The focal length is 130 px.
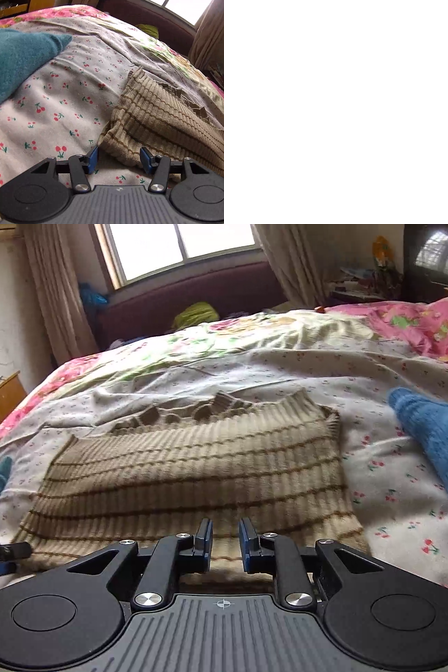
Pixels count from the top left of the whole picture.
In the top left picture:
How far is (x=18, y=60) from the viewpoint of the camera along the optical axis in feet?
0.472

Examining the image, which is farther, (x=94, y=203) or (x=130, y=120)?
(x=130, y=120)

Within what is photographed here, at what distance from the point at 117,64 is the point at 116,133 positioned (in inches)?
8.84

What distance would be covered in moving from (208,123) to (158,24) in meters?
1.919

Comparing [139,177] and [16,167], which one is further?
[139,177]

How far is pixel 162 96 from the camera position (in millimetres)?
268

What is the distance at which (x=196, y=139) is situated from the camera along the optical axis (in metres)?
0.218

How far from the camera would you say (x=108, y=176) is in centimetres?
13.6

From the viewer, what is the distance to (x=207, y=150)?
0.716 ft

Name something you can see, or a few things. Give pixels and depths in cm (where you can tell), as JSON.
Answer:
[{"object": "cherry-print sheet", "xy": [49, 110], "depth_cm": 15.5}, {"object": "teal knit garment", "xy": [9, 63]}]

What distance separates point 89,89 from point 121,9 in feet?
6.952

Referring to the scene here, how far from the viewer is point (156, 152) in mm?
189

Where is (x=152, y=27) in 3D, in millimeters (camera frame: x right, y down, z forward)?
(582, -1302, 1566)

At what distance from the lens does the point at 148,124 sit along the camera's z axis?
0.682 feet

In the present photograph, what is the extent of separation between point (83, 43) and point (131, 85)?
7.67 inches

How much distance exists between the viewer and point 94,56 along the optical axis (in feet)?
0.950

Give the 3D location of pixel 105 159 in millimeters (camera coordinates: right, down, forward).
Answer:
(-8, 62, 159)

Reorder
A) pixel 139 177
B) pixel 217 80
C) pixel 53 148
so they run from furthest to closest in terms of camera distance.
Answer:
1. pixel 217 80
2. pixel 139 177
3. pixel 53 148
